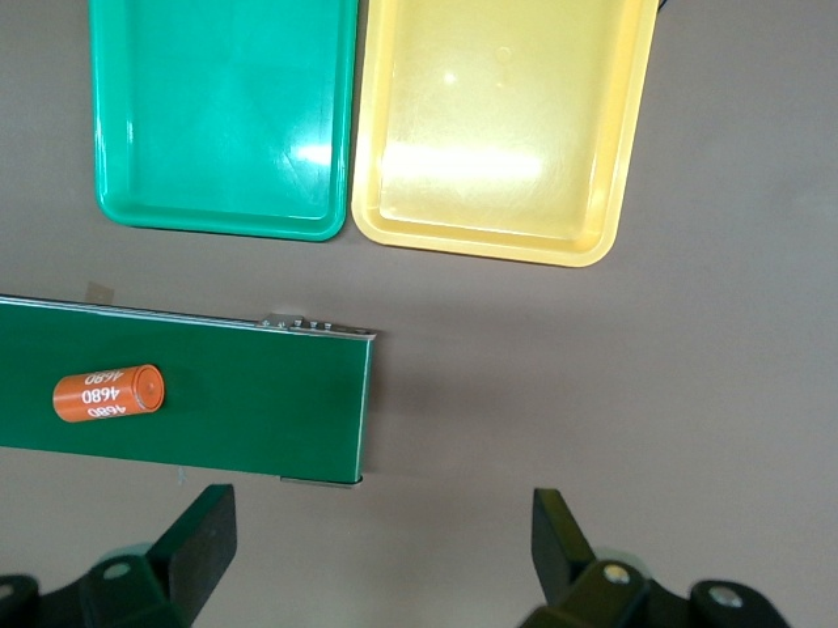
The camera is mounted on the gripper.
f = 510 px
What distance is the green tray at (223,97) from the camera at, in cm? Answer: 51.1 cm
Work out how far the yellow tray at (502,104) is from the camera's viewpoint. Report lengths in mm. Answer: 507 mm
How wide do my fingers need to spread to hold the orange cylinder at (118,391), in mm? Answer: 44 mm
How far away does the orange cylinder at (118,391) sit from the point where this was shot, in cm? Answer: 46.4 cm
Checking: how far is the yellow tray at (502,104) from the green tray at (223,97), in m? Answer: 0.282 m
